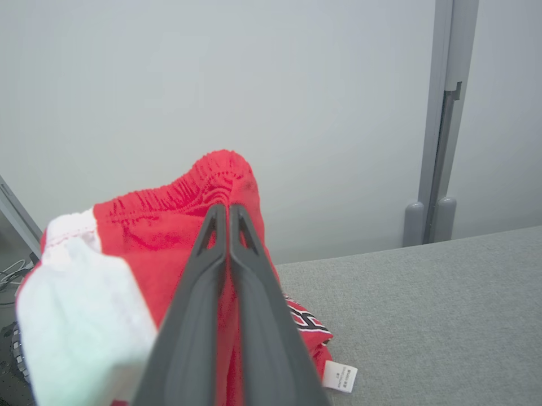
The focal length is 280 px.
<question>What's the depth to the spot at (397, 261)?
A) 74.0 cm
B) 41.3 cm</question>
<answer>B) 41.3 cm</answer>
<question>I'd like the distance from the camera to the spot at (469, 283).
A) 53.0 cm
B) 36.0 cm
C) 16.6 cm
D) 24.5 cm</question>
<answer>B) 36.0 cm</answer>
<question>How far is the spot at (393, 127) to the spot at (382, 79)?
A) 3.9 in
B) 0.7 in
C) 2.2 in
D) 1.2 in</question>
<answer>A) 3.9 in</answer>
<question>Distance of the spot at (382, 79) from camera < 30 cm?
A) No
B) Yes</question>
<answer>A) No</answer>
